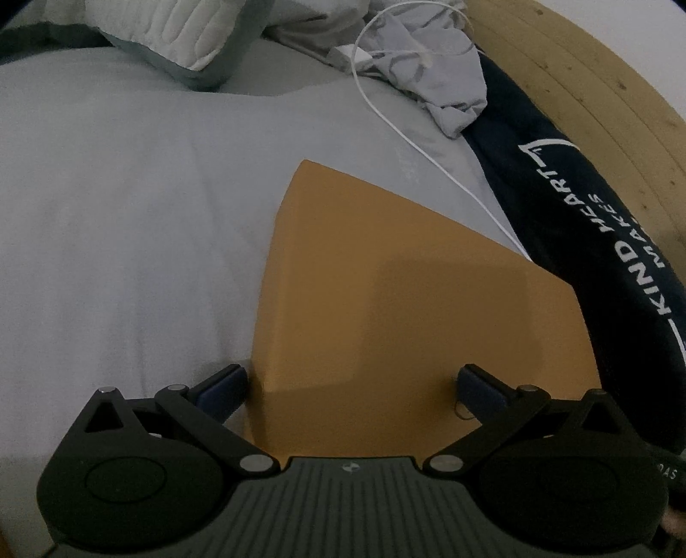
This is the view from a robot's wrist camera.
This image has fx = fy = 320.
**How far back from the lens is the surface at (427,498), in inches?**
2.0 inches.

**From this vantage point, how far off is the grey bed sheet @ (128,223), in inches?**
6.2 inches.

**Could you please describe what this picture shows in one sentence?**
A black two-fingered gripper is at a plain brown box lying on a grey sheet, with a white cable, crumpled grey cloth and dark fabric printed with white words nearby.

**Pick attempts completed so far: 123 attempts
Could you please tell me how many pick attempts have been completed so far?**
123 attempts

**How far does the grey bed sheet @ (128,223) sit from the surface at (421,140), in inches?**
14.8 inches.

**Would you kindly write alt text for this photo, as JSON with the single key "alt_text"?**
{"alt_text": "A black gripper in front of a plain brown box on a grey sheet, with a white cable and dark fabric with white lettering behind it."}

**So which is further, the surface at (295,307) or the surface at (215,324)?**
The surface at (215,324).

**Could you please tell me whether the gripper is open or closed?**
It is open.

